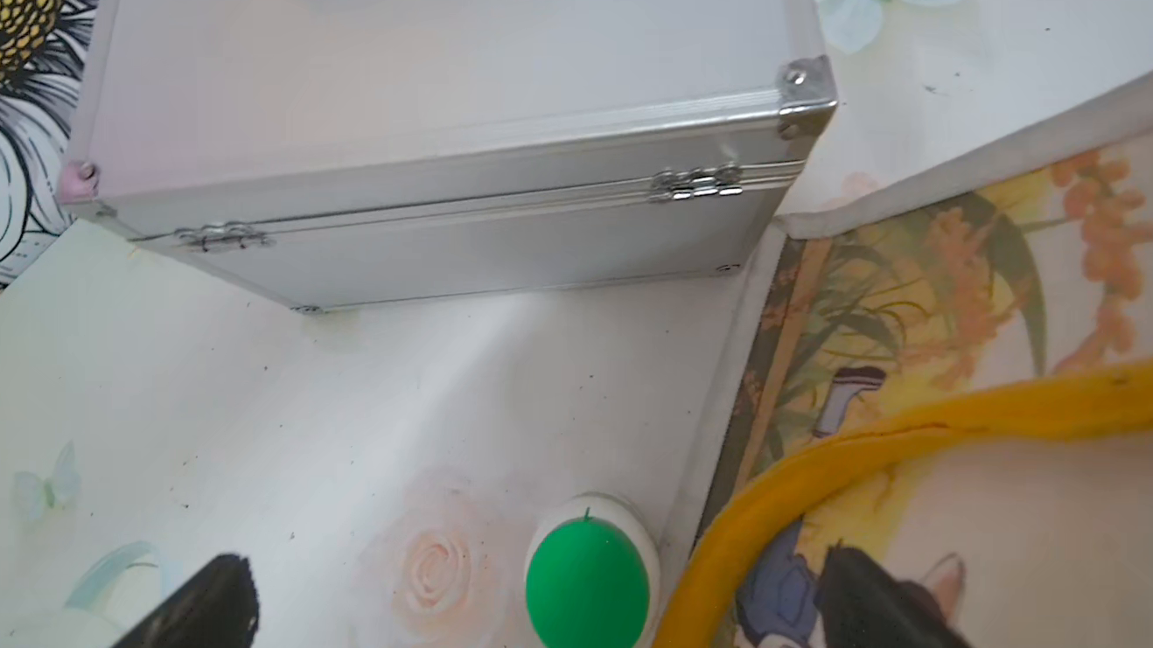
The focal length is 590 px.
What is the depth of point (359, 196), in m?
0.21
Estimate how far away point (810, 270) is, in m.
0.28
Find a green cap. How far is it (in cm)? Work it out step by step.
Location: (588, 607)
Edges: (532, 621), (643, 565)
Size in the image = sqrt((643 - 532)**2 + (621 - 565)**2) = 124 px
Actual size ~ 4.0 cm
Depth = focal length * actual size / size in the image = 590 * 4.0 / 124 = 19.0 cm
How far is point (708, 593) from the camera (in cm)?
20.0
